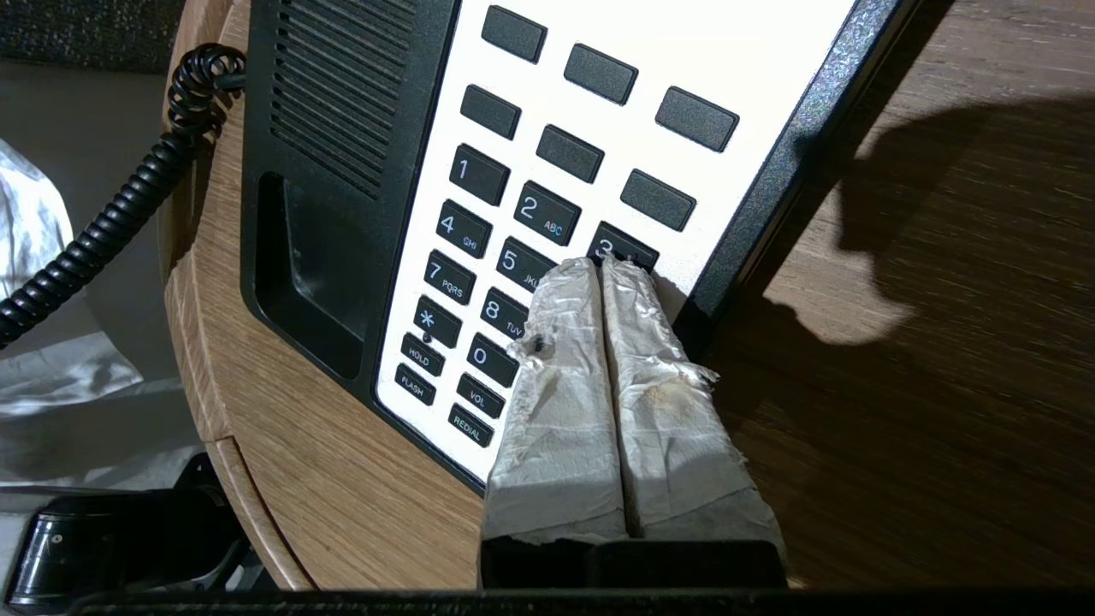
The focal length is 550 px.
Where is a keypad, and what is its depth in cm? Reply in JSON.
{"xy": [545, 212], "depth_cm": 12.6}
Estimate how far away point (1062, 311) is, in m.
0.118
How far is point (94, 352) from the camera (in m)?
0.481
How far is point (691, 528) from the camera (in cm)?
6.9
